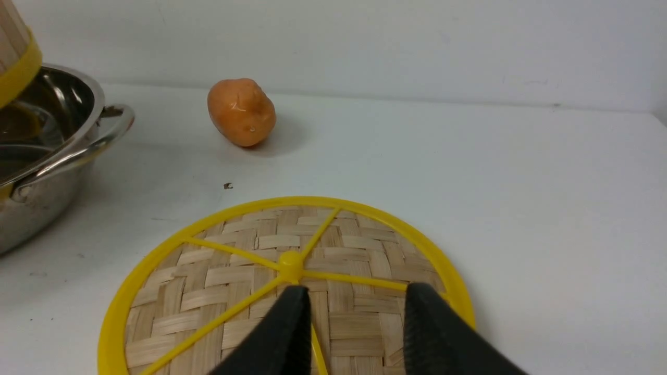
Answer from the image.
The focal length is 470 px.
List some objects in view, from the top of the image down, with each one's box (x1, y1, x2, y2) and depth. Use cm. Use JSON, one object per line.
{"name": "yellow woven basket lid", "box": [0, 0, 42, 108], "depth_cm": 31.5}
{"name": "metal bowl", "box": [0, 65, 134, 253], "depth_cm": 46.1}
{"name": "orange pumpkin", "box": [207, 78, 277, 147], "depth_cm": 44.5}
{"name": "yellow woven basket lid", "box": [98, 197, 475, 375], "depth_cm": 28.0}

